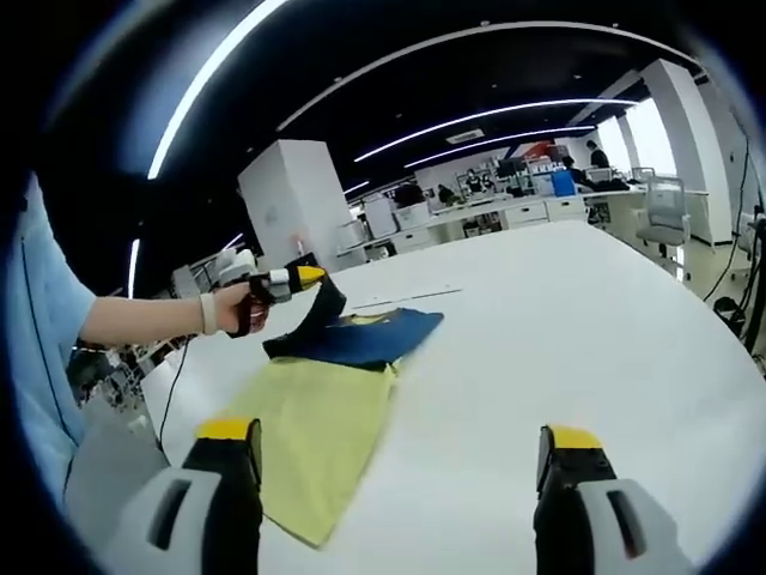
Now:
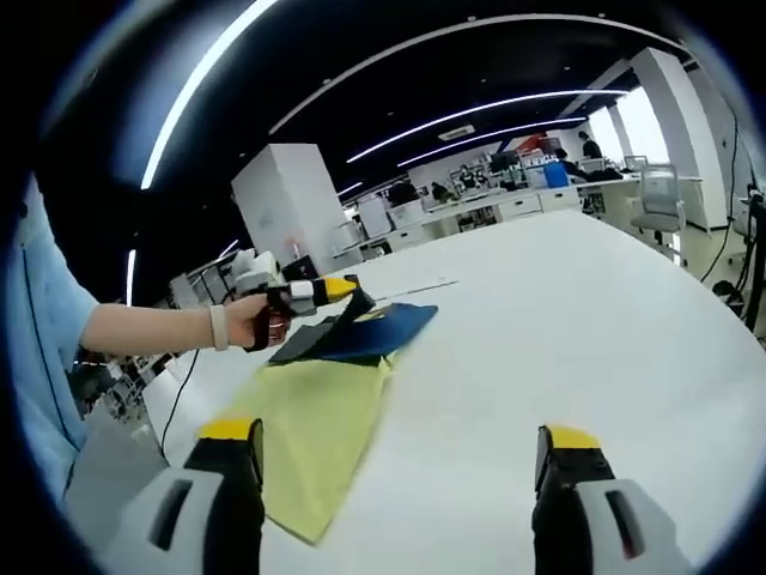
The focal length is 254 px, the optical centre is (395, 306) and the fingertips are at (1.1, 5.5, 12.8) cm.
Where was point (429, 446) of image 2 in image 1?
[434, 453]
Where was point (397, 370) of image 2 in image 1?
[403, 377]
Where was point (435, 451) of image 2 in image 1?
[440, 458]
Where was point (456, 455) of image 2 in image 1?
[461, 463]
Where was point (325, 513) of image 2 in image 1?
[329, 517]
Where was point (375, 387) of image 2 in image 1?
[380, 393]
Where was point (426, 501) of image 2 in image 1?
[431, 507]
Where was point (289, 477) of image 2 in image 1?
[290, 479]
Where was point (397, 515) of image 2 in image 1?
[402, 520]
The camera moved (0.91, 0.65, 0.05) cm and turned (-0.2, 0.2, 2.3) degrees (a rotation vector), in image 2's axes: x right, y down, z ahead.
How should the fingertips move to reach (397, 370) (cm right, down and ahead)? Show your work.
Same point in image 1: (403, 377)
Lens distortion: small
Corrected for the turn = (403, 377) rotated by (0.2, -0.2, -2.3) degrees = (405, 376)
Parallax in x = 405 - 397 = 8 px, too small to triangulate
Depth by eye ≈ 31.0 cm
Right of the camera ≈ 0.3 cm
Down from the camera ≈ 8.0 cm
Offset = (right, down, depth) - fingertips = (0.3, 8.0, 31.0) - (1.1, 5.5, 12.8) = (-0.8, 2.5, 18.2) cm
Between the fingers? no
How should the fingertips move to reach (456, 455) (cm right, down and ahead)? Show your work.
Same point in image 1: (461, 463)
Lens distortion: too large to triangulate
Depth by eye ≈ 17.0 cm
Right of the camera ≈ 4.8 cm
Down from the camera ≈ 11.6 cm
Offset = (right, down, depth) - fingertips = (4.8, 11.6, 17.0) - (1.1, 5.5, 12.8) = (3.7, 6.1, 4.2) cm
Between the fingers? no
